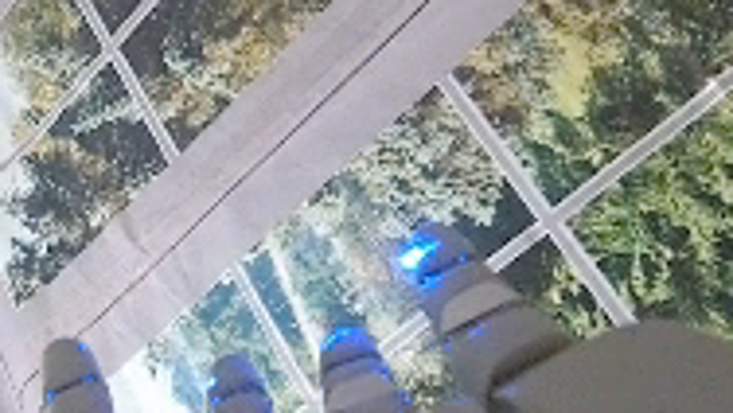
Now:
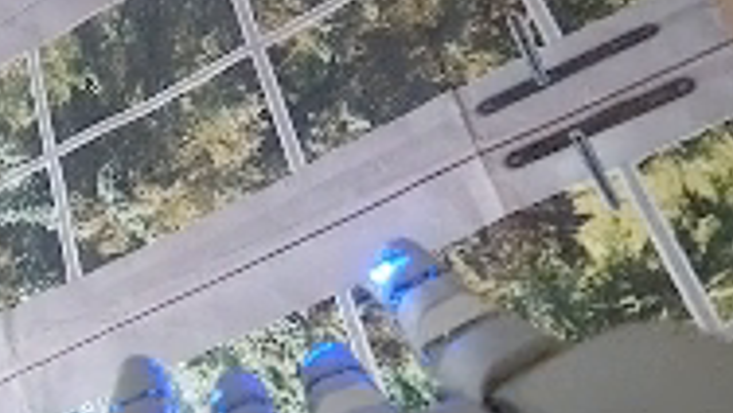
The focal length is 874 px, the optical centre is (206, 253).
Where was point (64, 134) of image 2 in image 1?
[115, 22]
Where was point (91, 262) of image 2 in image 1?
[185, 138]
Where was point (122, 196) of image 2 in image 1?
[194, 62]
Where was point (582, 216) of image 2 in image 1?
out of view
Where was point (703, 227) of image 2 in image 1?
out of view
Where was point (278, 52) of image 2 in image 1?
out of view
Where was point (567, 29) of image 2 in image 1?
out of view
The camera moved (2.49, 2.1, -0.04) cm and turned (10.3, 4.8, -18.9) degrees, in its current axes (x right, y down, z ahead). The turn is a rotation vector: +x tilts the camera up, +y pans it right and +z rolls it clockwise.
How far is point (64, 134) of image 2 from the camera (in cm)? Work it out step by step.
Same point in image 1: (115, 22)
Lens distortion: small, but non-square pixels can throw off triangulation
Depth by eye ≈ 75.7 cm
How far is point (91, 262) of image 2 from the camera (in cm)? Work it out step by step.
Same point in image 1: (185, 138)
Lens distortion: small, but non-square pixels can throw off triangulation
Depth by eye ≈ 69.5 cm
